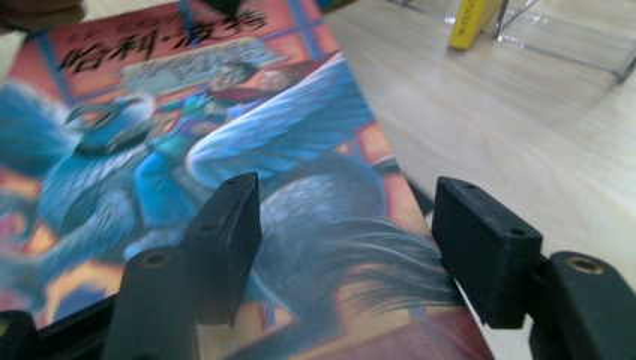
the cover seen at (225, 150)/the surface at (354, 60) closer to camera: the cover seen at (225, 150)
true distance the surface at (516, 189) to the surface at (215, 164): 15 cm
range the surface at (363, 57) to the cover seen at (225, 150): 15 cm
sensor-to-surface at (363, 57) distance: 24 cm
the surface at (512, 189) range from camera: 17 cm
the surface at (438, 108) camera depth: 20 cm
est. distance the surface at (512, 189) to the surface at (117, 180): 18 cm
